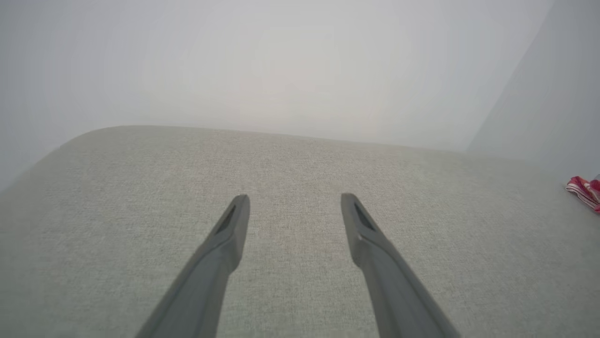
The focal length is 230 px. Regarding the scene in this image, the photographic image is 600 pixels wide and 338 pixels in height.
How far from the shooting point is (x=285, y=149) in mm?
348

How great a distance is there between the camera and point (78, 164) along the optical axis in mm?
297

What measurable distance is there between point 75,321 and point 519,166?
590 millimetres

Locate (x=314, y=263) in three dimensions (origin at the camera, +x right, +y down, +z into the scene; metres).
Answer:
(0.015, 0.091, 0.207)

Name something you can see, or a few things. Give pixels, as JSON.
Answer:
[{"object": "garment", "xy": [583, 190]}]

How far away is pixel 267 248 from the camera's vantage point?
21.3cm

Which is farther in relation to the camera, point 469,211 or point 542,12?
point 542,12

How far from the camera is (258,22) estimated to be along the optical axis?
465mm

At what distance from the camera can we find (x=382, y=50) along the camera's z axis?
53.6 centimetres

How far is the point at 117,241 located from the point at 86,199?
8.5 cm

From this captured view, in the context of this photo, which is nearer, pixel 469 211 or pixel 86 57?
pixel 469 211

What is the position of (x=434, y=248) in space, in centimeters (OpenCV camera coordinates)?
(13.6, 8.6, 22.7)

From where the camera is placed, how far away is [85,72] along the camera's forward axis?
0.465 meters

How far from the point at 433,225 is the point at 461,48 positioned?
53.9 centimetres

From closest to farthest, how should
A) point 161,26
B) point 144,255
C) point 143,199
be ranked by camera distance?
1. point 144,255
2. point 143,199
3. point 161,26

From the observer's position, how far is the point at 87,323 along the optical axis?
15.1 cm

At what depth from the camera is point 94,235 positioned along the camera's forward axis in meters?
0.207

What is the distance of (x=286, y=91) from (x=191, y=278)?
1.748 feet
